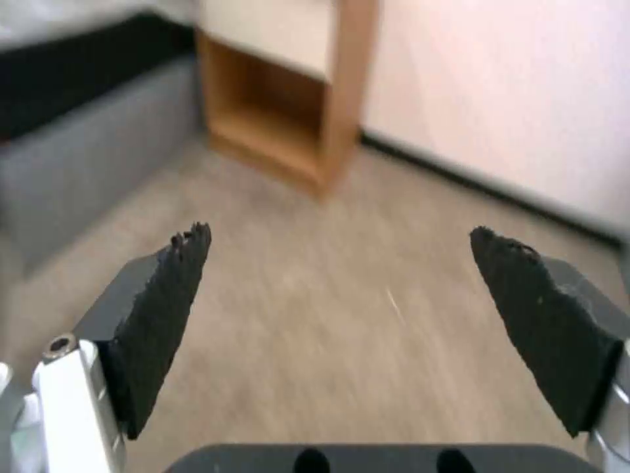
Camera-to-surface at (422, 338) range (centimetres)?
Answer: 69 cm.
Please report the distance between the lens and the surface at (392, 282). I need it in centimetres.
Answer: 78 cm.
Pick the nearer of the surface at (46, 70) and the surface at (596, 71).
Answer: The surface at (46, 70).
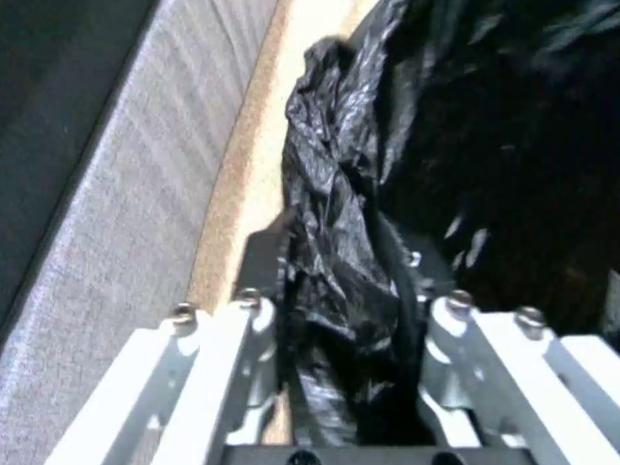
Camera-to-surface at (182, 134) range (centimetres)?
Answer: 42 cm.
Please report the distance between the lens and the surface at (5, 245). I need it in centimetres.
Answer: 23 cm.
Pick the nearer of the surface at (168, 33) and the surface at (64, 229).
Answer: The surface at (64, 229).
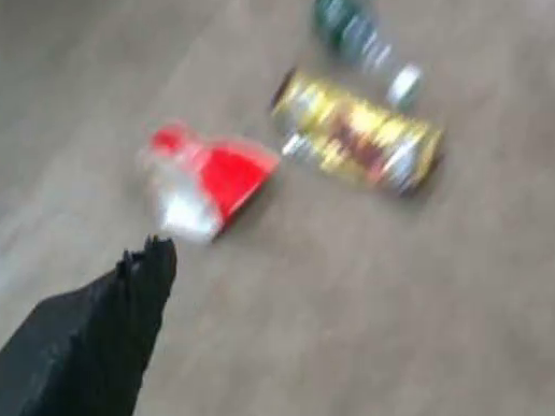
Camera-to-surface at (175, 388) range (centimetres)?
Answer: 51 cm.
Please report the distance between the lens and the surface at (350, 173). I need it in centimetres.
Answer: 59 cm.
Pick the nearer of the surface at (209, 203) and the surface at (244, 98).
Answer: The surface at (209, 203).
